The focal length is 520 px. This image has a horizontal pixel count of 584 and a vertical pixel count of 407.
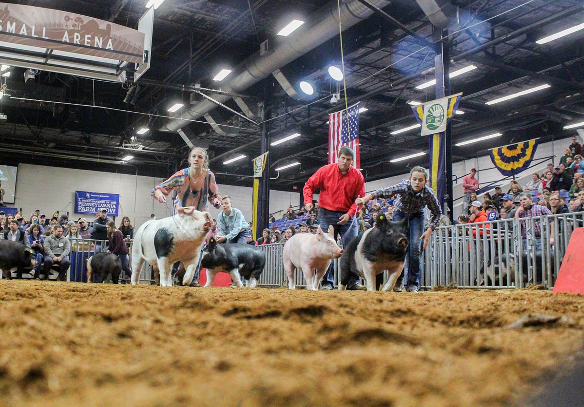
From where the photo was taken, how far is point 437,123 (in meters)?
11.4

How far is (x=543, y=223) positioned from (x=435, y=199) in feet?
5.60

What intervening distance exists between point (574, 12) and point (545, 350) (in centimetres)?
1269

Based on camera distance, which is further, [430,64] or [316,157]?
[316,157]

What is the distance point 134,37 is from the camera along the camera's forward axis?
35.3 ft

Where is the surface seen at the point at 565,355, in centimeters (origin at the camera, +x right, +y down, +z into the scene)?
(68, 37, 128)

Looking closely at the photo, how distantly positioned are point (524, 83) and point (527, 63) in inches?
72.6

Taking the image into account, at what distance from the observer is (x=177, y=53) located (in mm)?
18281

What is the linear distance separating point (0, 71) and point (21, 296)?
13.3 metres

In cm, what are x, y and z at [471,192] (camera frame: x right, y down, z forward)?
(601, -36, 1742)

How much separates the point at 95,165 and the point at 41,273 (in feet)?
61.6

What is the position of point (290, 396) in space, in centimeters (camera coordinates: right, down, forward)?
(0, 32, 87)

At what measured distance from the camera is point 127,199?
100 ft

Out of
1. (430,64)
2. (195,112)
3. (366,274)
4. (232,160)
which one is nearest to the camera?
(366,274)

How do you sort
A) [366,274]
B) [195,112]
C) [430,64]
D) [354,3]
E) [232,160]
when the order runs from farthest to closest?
1. [232,160]
2. [195,112]
3. [430,64]
4. [354,3]
5. [366,274]

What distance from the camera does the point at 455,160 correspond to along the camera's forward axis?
91.0 feet

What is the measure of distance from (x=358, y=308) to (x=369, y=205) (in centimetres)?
1451

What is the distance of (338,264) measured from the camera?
35.4 feet

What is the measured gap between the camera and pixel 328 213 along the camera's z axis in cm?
700

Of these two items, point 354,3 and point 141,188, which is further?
point 141,188

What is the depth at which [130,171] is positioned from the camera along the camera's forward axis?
3109cm

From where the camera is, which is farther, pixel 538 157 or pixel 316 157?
pixel 316 157

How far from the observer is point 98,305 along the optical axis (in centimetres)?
217
